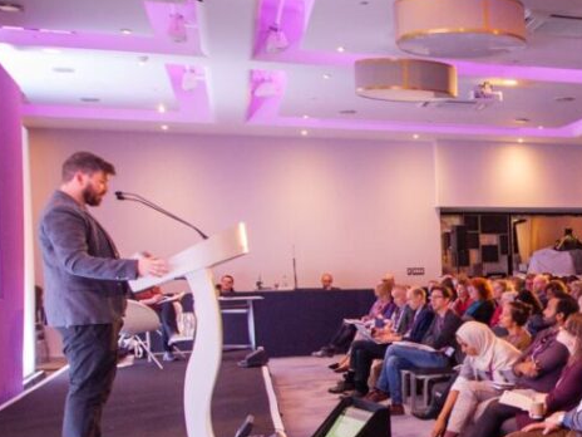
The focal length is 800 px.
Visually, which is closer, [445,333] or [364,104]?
[445,333]

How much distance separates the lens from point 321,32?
294 inches

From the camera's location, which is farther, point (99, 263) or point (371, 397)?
point (371, 397)

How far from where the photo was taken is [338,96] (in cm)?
1048

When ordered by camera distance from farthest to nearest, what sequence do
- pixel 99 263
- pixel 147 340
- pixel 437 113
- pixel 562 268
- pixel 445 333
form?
pixel 562 268 → pixel 437 113 → pixel 147 340 → pixel 445 333 → pixel 99 263

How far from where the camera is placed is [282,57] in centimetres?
847

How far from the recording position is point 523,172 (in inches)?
543

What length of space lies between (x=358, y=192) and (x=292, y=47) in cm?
573

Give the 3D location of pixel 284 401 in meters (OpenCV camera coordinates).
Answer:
(-0.05, 1.91, 8.50)

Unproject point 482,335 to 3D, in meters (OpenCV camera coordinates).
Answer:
(1.45, 0.89, 5.93)

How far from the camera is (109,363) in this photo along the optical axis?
13.3 ft

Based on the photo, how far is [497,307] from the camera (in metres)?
8.40

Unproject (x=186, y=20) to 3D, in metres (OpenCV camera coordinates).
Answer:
(-0.94, -1.81, 7.50)

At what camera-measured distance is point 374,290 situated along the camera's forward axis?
39.7 ft

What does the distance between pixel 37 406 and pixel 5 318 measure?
85cm

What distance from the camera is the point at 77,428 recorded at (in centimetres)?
405

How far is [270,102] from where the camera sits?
11874mm

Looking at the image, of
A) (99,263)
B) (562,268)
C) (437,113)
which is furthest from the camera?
(562,268)

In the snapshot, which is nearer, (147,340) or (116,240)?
(147,340)

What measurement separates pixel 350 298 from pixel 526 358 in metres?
6.76

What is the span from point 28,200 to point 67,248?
8.45 m

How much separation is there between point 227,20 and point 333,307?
6.19 m

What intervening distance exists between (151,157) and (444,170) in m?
4.89
